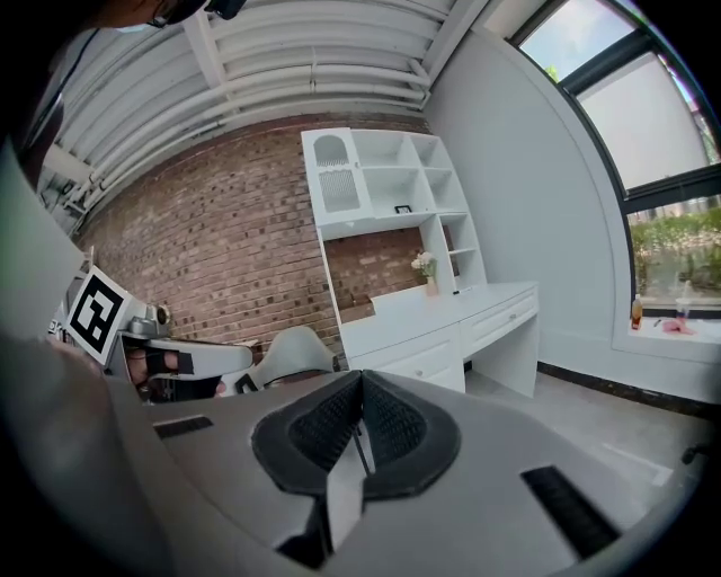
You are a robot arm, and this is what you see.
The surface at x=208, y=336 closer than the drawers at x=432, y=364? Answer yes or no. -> No.
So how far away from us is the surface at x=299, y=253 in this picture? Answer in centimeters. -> Its depth is about 108.3 cm.
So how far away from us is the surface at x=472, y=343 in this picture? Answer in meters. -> 0.560 m or so.
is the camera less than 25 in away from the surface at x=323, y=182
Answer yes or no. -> No.
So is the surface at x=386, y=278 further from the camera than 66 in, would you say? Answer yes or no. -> No.
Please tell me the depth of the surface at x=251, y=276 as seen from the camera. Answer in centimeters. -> It's 102.1 cm away.
